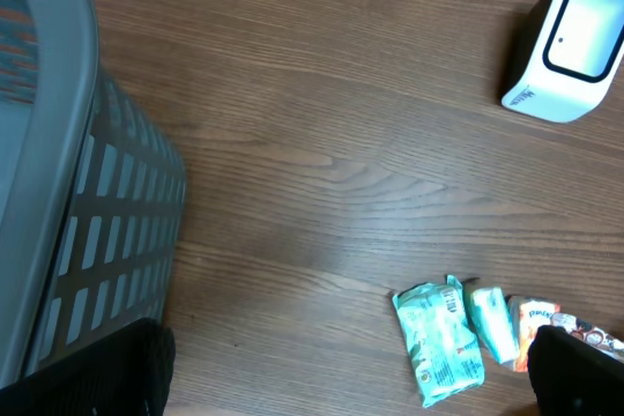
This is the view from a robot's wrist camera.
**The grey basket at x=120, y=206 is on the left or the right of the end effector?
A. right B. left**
B.

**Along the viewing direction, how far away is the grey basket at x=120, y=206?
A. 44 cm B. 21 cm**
B.

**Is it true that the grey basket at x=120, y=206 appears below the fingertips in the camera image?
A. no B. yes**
A.

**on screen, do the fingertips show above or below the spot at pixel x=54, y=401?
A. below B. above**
B.

